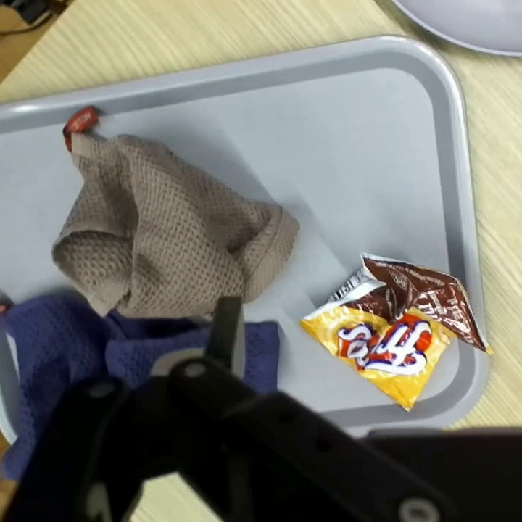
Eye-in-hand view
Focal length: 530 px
14 inches wide hole, the brown cloth pass or not
(A) No
(B) Yes
(B) Yes
Report the depth value at the gray tray.
(A) 15.8 inches
(B) 7.3 inches
(A) 15.8 inches
